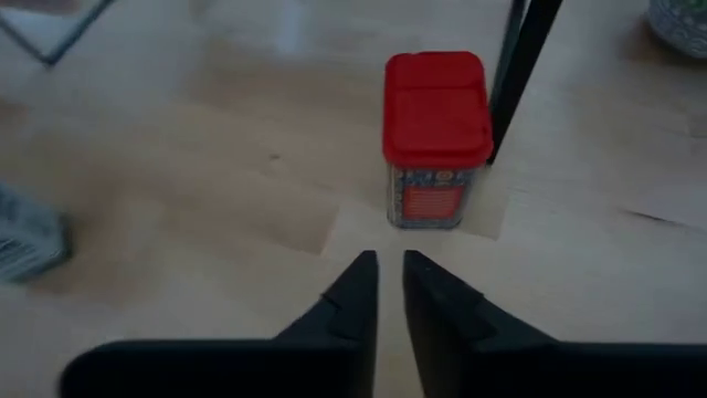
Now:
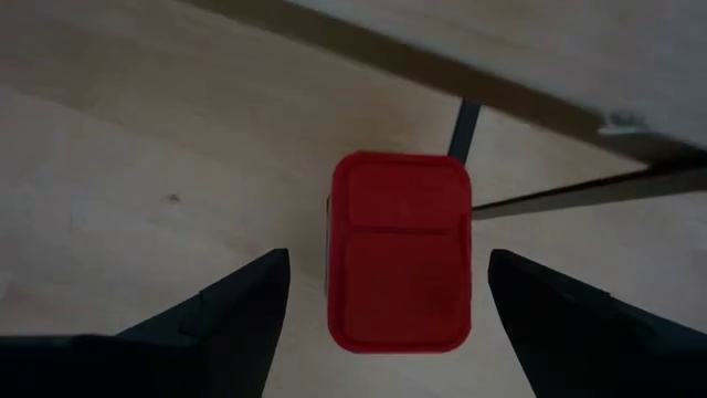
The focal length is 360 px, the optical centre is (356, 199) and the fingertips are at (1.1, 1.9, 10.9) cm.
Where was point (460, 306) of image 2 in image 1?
[481, 128]
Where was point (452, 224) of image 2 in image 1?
[470, 83]
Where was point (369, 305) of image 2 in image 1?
[412, 129]
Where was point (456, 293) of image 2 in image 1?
[478, 120]
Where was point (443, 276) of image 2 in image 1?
[466, 111]
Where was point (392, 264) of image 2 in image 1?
[428, 106]
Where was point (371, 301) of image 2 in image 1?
[413, 127]
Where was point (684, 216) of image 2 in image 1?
out of view
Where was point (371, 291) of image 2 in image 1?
[413, 121]
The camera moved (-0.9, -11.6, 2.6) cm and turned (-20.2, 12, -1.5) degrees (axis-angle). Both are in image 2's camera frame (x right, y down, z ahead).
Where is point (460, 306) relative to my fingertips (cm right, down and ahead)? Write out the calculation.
Same point in image 1: (481, 128)
Lens distortion: small
Without the rotation = (481, 128) rotated by (20.2, -12, 1.5) degrees = (416, -10)
Parallax in y = -10 - 306 = -316 px
Pixels from centre = -10 - 199 = -209 px
Depth = (focal length * move down - pixels from centre * move ahead) / parallax = (360 * (-11.6) - (-209) * 2.6) / (-316) = (-4176 - (-543.4)) / (-316) = -3632.6 / (-316) = 11.5 cm
Right of the camera = (x - centre x) * depth / focal length = (460 - 356) * 11.5 / 360 = 3.3 cm
Down from the camera = (y - centre y) * depth / focal length = (306 - 199) * 11.5 / 360 = 3.4 cm
From the fingertips = (right, down, depth) - fingertips = (3.3, 3.4, 11.5) - (1.1, 1.9, 10.9) = (2.2, 1.5, 0.6) cm
Is that point where the fingertips would close? maybe
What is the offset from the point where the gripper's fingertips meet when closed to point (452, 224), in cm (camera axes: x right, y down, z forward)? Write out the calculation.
Same point in image 1: (470, 83)
Lens distortion: small
Without the rotation = (470, 83) rotated by (20.2, -12, 1.5) degrees = (410, -69)
Parallax in y = -69 - 224 = -293 px
Pixels from centre = -69 - 199 = -268 px
Depth = (focal length * move down - pixels from centre * move ahead) / parallax = (360 * (-11.6) - (-268) * 2.6) / (-293) = (-4176 - (-696.8)) / (-293) = -3479.2 / (-293) = 11.9 cm
Right of the camera = (x - centre x) * depth / focal length = (452 - 356) * 11.9 / 360 = 3.2 cm
Down from the camera = (y - centre y) * depth / focal length = (224 - 199) * 11.9 / 360 = 0.8 cm
From the fingertips = (right, down, depth) - fingertips = (3.2, 0.8, 11.9) - (1.1, 1.9, 10.9) = (2.1, -1.1, 1.0) cm
Is that point where the fingertips would close? maybe
